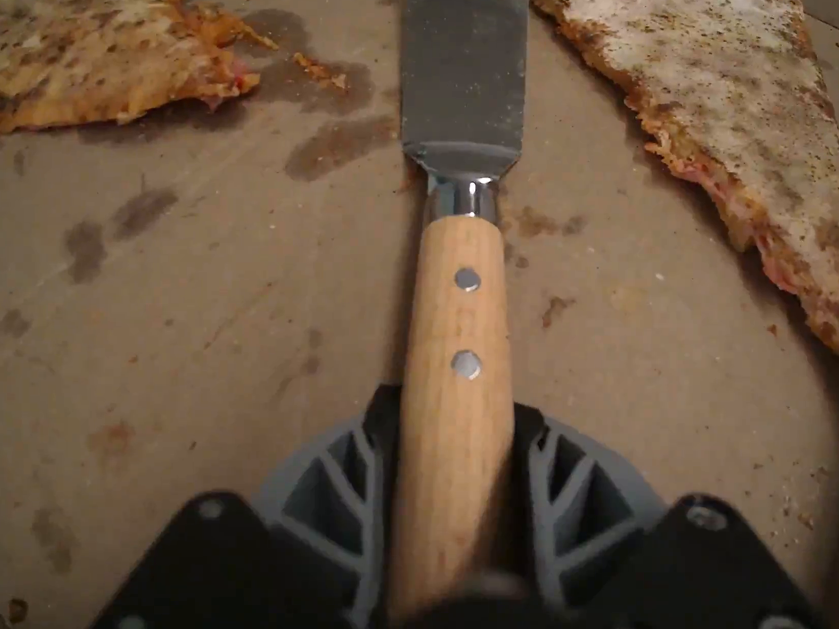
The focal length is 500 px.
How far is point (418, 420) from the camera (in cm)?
10.6
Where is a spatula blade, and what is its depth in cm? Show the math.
Position in the image: (463, 63)
Edges: (401, 52), (526, 58)
Size in the image = sqrt((526 - 401)^2 + (58 - 52)^2) = 125 px
Actual size: about 4.2 cm
Depth = focal length * actual size / size in the image = 500 * 4.2 / 125 = 16.8 cm
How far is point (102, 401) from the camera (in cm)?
10.9
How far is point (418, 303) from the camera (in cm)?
12.2
